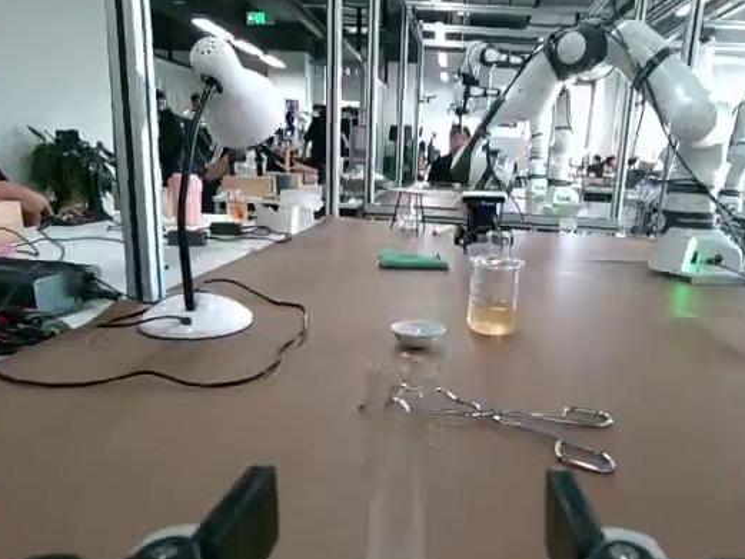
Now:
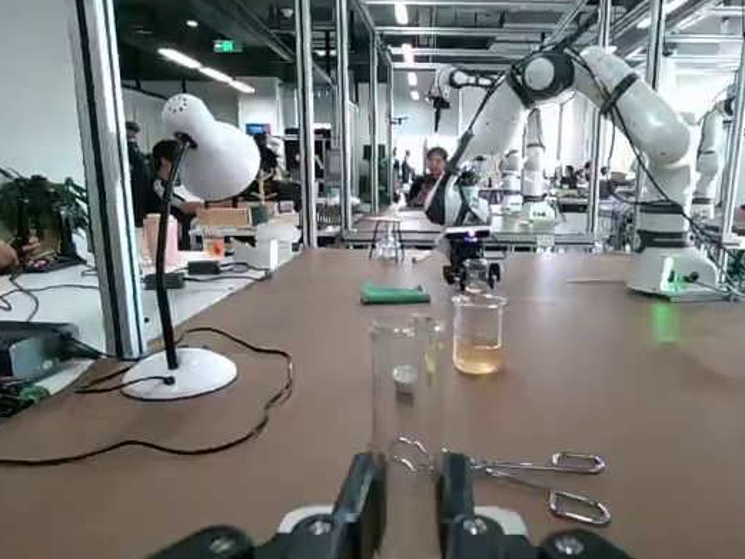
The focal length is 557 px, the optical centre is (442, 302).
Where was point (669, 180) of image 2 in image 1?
[698, 159]
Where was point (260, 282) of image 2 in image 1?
[281, 243]
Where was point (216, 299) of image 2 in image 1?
[237, 256]
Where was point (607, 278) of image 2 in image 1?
[628, 258]
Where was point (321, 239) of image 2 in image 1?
[343, 210]
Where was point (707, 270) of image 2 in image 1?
[732, 255]
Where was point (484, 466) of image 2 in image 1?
[491, 414]
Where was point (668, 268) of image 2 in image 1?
[691, 248]
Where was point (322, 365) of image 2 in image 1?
[337, 318]
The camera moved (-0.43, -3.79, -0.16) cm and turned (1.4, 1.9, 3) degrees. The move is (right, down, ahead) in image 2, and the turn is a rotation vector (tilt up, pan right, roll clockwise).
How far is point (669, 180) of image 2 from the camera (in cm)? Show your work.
In image 1: (698, 159)
Lens distortion: small
Corrected for the turn = (698, 159) rotated by (-1.4, -1.9, -3) degrees = (667, 163)
Shift in y = 163 - 180 = -17 px
Pixels from centre = 163 - 302 = -139 px
Depth = (focal length · move down - pixels from centre · move ahead) / shift = (557 · (-3.79) - (-139) · (-0.16)) / (-17) = (-2111.03 - 22.24) / (-17) = -2133.27 / (-17) = 125.5 cm
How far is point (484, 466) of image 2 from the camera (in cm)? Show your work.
In image 1: (491, 414)
Lens distortion: small
Corrected for the turn = (491, 414) rotated by (-1.4, -1.9, -3) degrees = (479, 426)
Shift in y = 426 - 466 = -40 px
Pixels from centre = 426 - 302 = 124 px
Depth = (focal length · move down - pixels from centre · move ahead) / shift = (557 · (-3.79) - 124 · (-0.16)) / (-40) = (-2111.03 - (-19.84)) / (-40) = -2091.19 / (-40) = 52.3 cm
